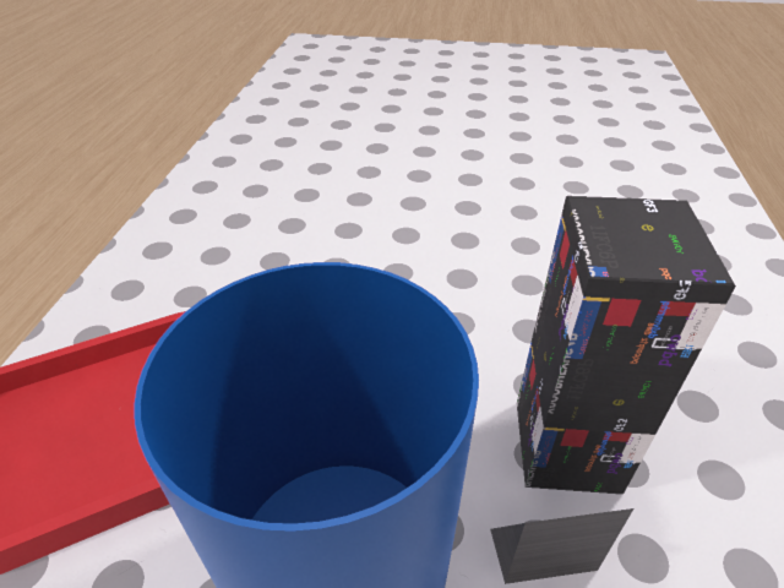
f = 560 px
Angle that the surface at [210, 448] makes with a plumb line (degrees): 0
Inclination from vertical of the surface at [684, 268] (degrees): 90
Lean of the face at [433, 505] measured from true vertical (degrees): 0
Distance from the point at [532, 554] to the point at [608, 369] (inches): 3.8
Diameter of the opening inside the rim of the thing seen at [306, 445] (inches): 4.3
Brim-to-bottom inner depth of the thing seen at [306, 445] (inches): 6.0
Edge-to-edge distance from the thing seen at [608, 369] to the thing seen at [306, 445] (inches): 2.2
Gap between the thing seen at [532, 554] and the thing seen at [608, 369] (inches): 0.6
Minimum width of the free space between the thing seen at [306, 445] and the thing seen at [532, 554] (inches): 1.1
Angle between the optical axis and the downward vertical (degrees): 48
